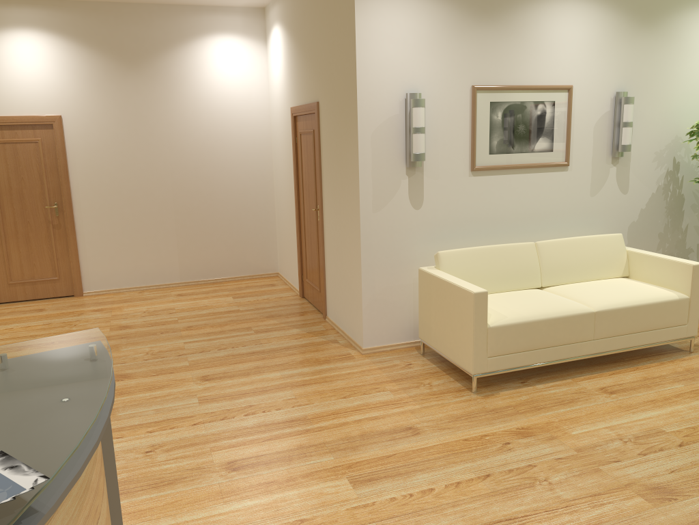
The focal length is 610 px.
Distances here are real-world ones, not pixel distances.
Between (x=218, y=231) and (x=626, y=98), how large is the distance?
15.9ft

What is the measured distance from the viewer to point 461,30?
191 inches

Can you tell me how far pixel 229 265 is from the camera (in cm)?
783

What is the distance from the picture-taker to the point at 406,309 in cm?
517

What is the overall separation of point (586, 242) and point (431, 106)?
1.80m

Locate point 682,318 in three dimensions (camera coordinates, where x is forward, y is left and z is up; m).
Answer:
(4.81, -2.64, -0.44)

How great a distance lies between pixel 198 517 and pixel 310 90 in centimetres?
413

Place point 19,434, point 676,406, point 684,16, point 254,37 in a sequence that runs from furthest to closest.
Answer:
point 254,37 → point 684,16 → point 676,406 → point 19,434

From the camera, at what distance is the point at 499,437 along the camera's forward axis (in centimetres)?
366

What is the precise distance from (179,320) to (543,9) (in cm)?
447

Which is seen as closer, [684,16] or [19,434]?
[19,434]

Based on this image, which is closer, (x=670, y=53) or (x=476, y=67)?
(x=476, y=67)

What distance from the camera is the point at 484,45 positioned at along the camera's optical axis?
4.96 metres

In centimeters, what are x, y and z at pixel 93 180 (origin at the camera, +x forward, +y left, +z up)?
(711, 300, 96)

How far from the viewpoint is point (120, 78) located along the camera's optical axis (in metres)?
7.00

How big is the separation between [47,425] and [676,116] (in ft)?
19.7

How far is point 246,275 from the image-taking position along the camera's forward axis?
792 centimetres

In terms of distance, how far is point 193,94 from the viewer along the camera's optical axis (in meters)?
7.30

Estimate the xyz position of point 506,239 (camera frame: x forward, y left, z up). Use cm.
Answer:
(538, -140, 20)

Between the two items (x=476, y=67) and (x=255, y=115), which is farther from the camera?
(x=255, y=115)

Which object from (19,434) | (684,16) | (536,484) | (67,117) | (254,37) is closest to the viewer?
(19,434)

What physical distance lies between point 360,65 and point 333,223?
1.49m

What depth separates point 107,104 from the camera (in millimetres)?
7006
